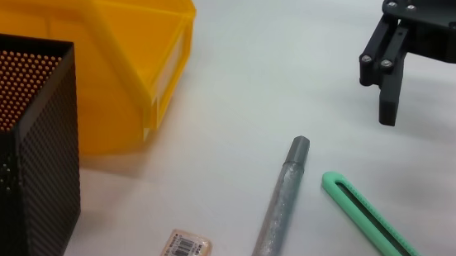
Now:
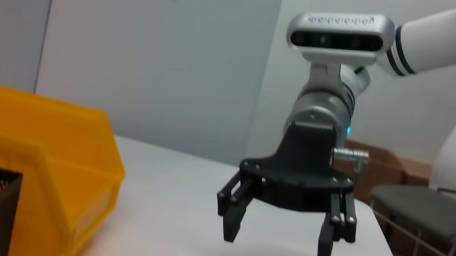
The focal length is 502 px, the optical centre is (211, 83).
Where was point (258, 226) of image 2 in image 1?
[358, 49]
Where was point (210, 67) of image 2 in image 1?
out of view
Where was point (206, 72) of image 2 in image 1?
out of view
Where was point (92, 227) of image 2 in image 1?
[171, 85]
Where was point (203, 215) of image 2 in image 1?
[291, 45]
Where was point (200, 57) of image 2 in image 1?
out of view
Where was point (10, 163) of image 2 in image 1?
[50, 24]
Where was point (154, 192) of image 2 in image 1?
[225, 23]
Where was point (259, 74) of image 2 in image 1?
out of view
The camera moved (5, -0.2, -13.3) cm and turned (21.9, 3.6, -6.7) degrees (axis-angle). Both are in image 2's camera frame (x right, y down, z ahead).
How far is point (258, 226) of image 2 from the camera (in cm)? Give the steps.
Same point in image 1: (358, 49)
Lens distortion: small
With the camera's turn undone = (358, 49) rotated by (-21.9, -3.6, 6.7) degrees = (323, 262)
Disparity in x = 323 - 258 = 65 px
Pixels from centre = 323 - 211 = 112 px
Depth = (focal length · move right - pixels from centre · move ahead) / disparity = (502 · 5 - 112 · (-13.3)) / 65 = (2510 - (-1489.6)) / 65 = 3999.6 / 65 = 61.5 cm
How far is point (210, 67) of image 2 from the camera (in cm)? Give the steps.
Same point in image 1: out of view, so can't triangulate
Depth by eye ≈ 92.5 cm
